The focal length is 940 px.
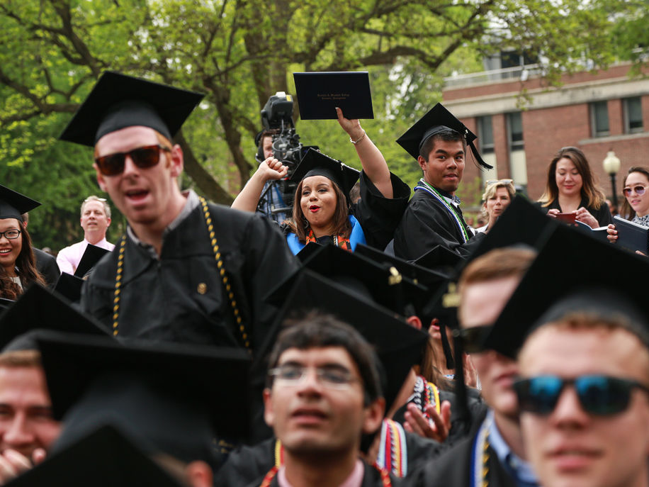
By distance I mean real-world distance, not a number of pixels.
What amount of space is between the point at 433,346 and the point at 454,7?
12.9 meters

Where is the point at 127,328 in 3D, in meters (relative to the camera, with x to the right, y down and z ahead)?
(-0.79, 0.34, 3.75)

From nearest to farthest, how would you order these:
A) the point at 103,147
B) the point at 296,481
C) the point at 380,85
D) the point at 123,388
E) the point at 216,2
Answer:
the point at 123,388
the point at 296,481
the point at 103,147
the point at 216,2
the point at 380,85

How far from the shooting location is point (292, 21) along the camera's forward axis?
52.0 ft

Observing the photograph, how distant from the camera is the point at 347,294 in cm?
373

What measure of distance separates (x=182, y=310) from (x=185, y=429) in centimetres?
118

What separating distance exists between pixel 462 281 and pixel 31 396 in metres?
1.54

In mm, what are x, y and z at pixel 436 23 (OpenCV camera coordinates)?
(2138, -4208, 17951)

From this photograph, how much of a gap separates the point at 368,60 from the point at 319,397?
14.6m

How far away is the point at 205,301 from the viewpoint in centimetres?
368

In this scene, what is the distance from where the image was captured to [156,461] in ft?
7.09

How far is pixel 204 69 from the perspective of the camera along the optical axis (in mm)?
15761

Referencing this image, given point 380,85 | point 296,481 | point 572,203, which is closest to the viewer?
point 296,481

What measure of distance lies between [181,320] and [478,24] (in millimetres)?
13631

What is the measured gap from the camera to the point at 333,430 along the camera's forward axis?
3057 mm

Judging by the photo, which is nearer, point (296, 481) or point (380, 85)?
point (296, 481)

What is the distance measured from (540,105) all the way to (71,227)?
1930 cm

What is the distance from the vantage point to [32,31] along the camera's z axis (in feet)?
54.7

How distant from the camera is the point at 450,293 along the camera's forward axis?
3327 millimetres

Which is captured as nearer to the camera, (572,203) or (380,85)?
(572,203)

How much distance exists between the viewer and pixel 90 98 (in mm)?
3978

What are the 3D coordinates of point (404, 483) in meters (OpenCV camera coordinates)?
(0.26, 0.79, 3.10)

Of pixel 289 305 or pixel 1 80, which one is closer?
pixel 289 305
